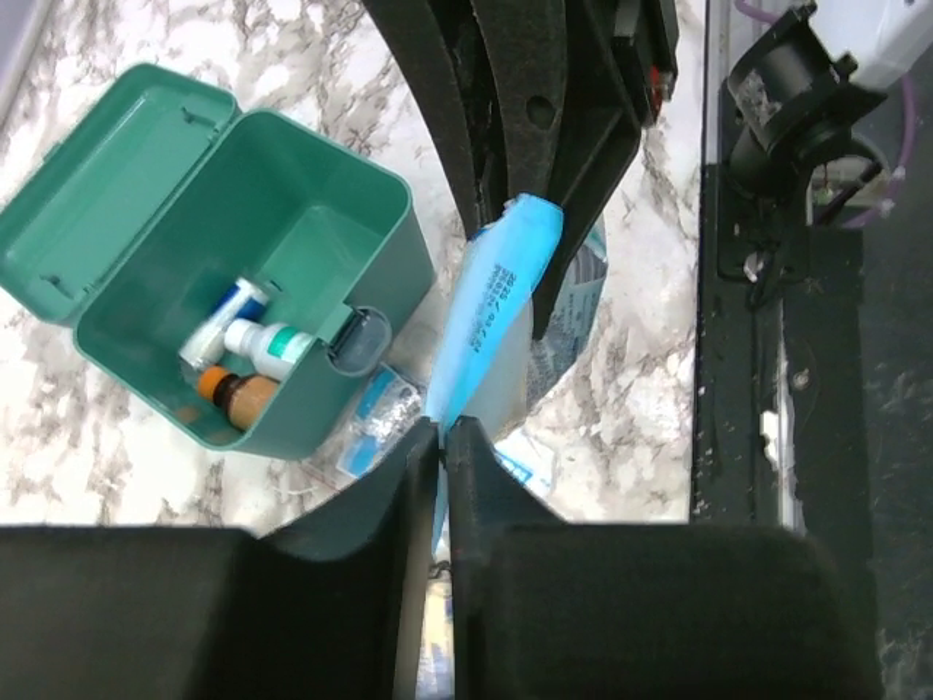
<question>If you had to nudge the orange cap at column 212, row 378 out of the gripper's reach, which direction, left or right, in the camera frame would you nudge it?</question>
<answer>Left.</answer>
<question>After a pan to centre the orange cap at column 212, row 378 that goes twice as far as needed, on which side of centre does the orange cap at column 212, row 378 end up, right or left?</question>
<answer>Right.</answer>
